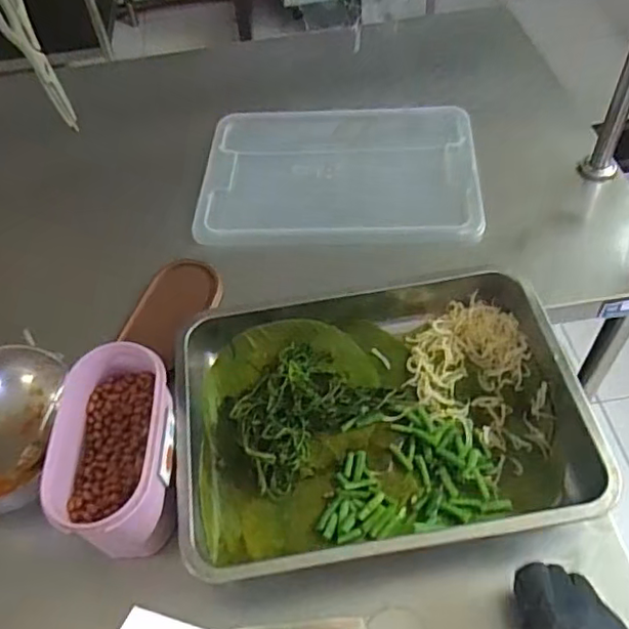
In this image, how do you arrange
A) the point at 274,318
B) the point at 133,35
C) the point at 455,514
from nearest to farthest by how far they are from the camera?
the point at 455,514
the point at 274,318
the point at 133,35

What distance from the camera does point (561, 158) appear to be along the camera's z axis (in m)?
0.889

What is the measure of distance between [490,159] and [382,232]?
226 millimetres

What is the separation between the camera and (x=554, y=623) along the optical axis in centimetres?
47.2

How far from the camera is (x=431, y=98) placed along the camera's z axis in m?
1.041

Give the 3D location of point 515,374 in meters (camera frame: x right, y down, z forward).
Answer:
(0.218, 0.065, 0.675)

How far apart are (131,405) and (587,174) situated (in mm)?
686

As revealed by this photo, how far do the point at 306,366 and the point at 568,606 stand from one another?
0.342 meters

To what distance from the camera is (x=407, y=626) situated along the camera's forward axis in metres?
0.547

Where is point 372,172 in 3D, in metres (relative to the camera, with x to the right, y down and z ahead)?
(0.083, -0.203, 0.893)

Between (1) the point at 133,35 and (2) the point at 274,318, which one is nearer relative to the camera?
(2) the point at 274,318

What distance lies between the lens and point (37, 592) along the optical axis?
61.5 cm

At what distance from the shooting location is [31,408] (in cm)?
69.1

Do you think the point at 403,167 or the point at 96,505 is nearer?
the point at 96,505

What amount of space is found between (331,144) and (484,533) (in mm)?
602

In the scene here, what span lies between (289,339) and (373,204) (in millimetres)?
253

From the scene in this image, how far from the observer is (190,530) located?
549mm

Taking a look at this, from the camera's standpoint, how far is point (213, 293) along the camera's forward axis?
2.541ft

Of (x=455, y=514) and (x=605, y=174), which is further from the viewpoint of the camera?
(x=605, y=174)

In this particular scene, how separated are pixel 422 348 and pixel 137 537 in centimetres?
35.7

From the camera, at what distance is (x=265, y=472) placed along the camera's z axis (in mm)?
626

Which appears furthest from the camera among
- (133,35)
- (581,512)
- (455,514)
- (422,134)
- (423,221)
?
(133,35)

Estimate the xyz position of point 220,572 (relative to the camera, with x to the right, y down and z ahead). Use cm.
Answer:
(-8.0, 22.1, 53.4)
